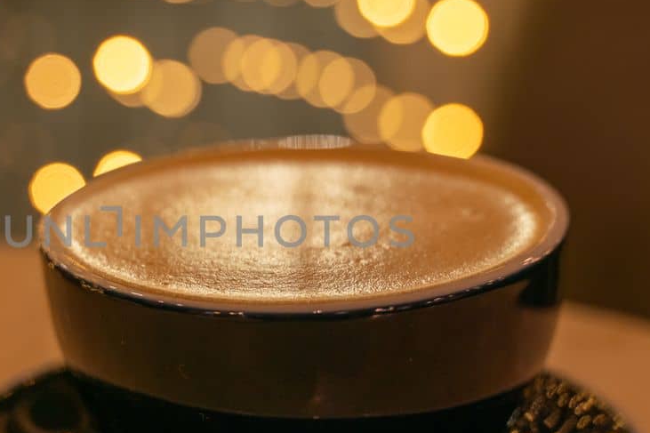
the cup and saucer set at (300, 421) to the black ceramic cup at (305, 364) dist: 1.4 centimeters
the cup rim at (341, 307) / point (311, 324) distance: 0.7 centimeters
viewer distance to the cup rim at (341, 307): 40.6 centimeters
